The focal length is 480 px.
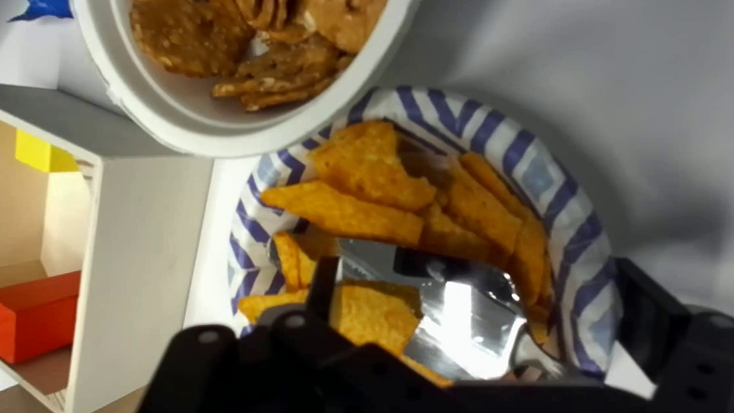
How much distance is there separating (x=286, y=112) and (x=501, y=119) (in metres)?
0.077

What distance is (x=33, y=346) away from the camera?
251mm

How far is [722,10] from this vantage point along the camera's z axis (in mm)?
152

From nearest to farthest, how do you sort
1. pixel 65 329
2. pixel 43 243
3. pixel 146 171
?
pixel 146 171 < pixel 65 329 < pixel 43 243

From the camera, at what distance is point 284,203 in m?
0.177

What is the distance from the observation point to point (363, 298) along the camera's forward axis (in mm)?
165

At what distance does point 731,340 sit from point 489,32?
128 mm

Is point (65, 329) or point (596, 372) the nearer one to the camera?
point (596, 372)

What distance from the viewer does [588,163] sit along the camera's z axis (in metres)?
0.173

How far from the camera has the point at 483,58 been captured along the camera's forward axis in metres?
0.185

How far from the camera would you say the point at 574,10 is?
0.170 m

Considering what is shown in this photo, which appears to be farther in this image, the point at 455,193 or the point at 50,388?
the point at 50,388

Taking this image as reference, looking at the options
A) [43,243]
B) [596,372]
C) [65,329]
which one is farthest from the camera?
[43,243]

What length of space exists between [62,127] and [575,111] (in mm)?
220

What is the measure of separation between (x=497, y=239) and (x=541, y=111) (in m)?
0.055

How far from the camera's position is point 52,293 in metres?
0.261

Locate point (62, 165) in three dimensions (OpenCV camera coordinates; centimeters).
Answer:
(-16.6, -2.2, 26.8)

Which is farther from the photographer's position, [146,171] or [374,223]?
[146,171]

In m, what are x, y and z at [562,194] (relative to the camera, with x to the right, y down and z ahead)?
(0.059, -0.003, 0.144)

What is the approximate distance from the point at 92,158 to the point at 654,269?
0.219m

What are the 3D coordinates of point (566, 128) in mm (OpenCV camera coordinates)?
(73, -28, 175)

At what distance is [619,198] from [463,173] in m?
0.059

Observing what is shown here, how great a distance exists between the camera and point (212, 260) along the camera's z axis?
0.856 feet
